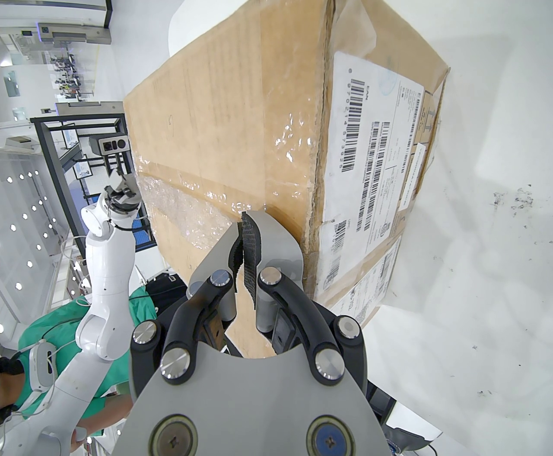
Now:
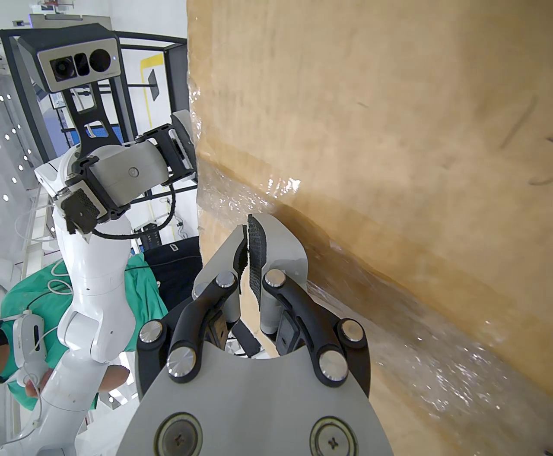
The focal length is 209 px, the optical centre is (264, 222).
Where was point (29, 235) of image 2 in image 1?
[50, 298]
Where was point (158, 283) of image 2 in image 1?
[156, 309]
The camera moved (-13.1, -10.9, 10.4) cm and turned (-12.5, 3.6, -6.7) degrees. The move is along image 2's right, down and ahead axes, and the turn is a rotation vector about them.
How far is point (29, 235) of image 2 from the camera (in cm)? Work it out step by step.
In image 1: (50, 298)
Lens distortion: too large to triangulate
Depth ≈ 413.0 cm
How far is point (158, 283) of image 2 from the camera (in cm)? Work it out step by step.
In image 1: (156, 309)
Lens distortion: small
Without the rotation = (156, 309) rotated by (12.5, -3.6, 6.7) degrees = (139, 248)
Shift in y = 248 - 283 = -35 px
Pixels from centre = 248 - 222 = 26 px
Depth = (focal length · move down - pixels from centre · move ahead) / shift = (209 · (-10.9) - 26 · 10.4) / (-35) = (-2278.1 - 270.4) / (-35) = -2548.5 / (-35) = 72.8 cm
